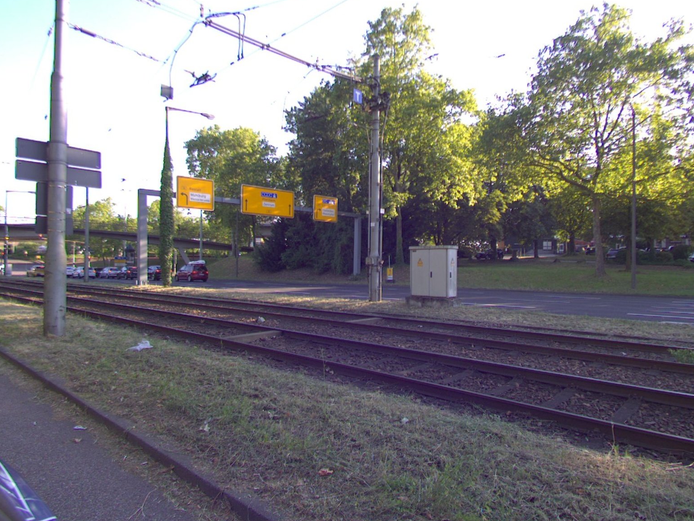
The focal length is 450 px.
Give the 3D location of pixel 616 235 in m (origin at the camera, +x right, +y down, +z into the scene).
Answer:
(21.47, -1.97, 34.95)

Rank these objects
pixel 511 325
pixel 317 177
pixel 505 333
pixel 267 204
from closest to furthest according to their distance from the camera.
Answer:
pixel 505 333 < pixel 511 325 < pixel 267 204 < pixel 317 177

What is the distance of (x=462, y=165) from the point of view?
1336 inches

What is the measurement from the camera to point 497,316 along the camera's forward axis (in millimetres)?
11107

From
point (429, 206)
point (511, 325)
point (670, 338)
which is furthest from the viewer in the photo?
point (429, 206)

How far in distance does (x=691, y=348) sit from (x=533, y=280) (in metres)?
23.9

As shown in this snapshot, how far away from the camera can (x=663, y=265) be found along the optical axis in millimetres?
41380

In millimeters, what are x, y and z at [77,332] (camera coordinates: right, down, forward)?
(-4800, 1252, 8284)

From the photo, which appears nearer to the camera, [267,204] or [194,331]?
[194,331]

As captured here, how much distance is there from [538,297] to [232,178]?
41596 millimetres

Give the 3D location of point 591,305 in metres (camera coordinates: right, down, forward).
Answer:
(9.50, 1.71, 17.08)

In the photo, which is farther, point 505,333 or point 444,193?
point 444,193

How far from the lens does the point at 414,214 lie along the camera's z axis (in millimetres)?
49093

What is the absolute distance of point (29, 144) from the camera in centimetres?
845

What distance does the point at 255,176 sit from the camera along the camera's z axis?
48.0m

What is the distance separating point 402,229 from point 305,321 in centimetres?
3273

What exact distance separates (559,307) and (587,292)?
10.2m

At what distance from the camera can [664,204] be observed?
30.5 m

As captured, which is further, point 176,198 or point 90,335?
point 176,198

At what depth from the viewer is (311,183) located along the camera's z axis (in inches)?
1840

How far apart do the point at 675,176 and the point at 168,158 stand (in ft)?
98.6

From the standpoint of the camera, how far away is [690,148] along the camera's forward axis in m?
25.4

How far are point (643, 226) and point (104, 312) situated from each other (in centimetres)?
3962
